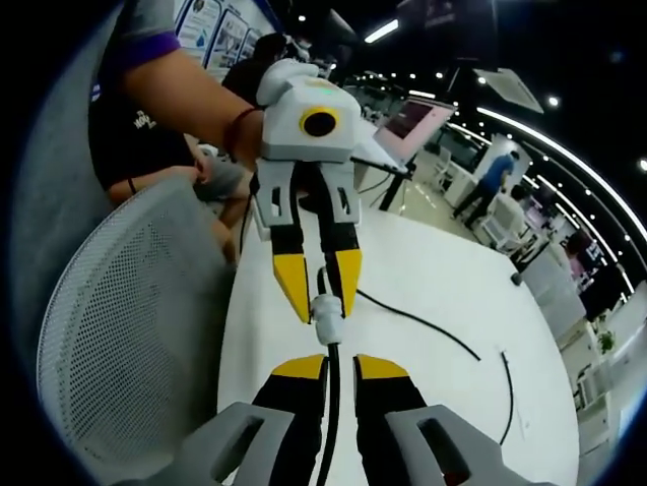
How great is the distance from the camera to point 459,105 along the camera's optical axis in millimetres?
3927

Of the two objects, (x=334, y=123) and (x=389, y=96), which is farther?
(x=389, y=96)

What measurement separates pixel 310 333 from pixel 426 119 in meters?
0.630

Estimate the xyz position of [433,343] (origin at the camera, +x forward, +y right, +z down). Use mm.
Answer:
(326, 200, 182)

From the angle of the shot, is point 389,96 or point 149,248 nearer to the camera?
point 149,248

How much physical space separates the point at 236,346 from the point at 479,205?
386.1 cm

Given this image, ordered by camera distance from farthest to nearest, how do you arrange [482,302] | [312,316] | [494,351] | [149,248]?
[482,302] → [494,351] → [149,248] → [312,316]

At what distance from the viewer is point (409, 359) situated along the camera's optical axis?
289mm

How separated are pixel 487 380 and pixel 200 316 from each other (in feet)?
1.744

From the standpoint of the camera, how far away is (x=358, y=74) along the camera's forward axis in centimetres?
434.7

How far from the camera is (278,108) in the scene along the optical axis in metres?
0.132

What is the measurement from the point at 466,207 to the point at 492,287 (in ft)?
11.169

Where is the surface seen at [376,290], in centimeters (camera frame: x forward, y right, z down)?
(38.5, 9.8, 8.8)

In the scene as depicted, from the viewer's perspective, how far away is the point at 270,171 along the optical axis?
165mm

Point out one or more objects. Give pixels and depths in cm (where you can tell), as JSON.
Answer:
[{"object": "gland", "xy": [325, 315], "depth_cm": 12.7}, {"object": "cable", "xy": [332, 407]}]

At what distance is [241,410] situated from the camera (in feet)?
0.160

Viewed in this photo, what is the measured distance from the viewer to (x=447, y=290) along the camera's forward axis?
45.4 cm

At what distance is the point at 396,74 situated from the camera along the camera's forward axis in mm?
4091
